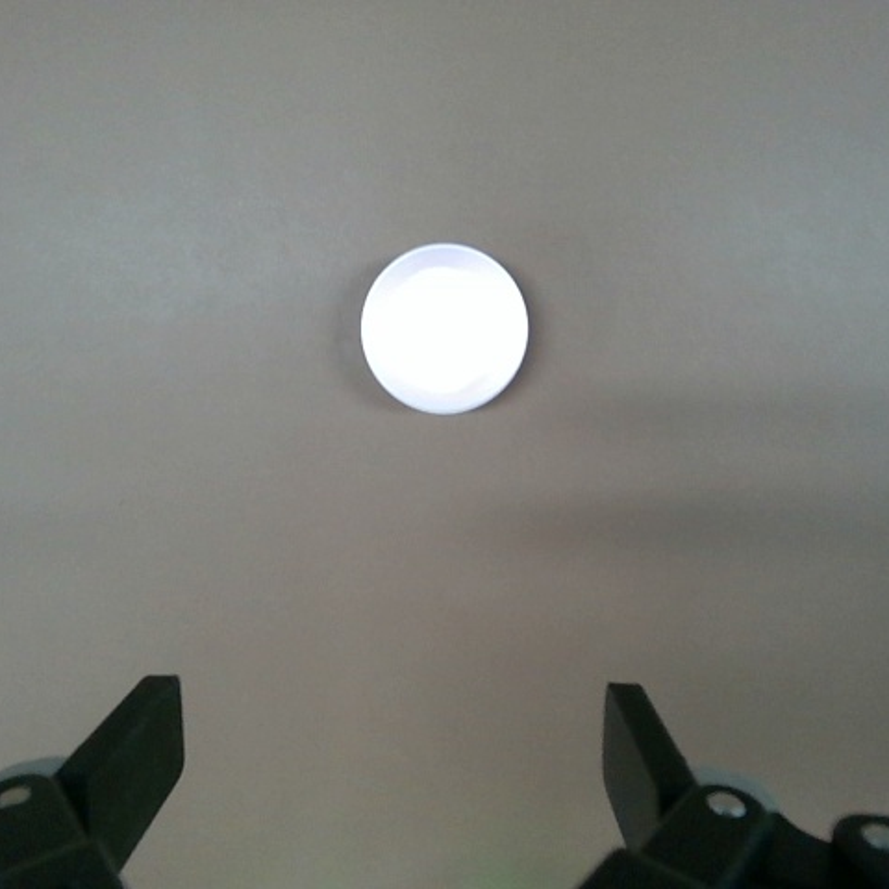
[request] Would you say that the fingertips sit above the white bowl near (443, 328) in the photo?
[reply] No.
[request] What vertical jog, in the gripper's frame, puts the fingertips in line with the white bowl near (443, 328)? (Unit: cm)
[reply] It's 12.1 cm up.
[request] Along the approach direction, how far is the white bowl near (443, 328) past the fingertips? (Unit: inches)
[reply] Roughly 15.0 in ahead of the tips.
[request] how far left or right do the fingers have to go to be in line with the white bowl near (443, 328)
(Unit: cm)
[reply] It comes to 1.3 cm right.
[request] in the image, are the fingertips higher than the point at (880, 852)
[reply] Yes.
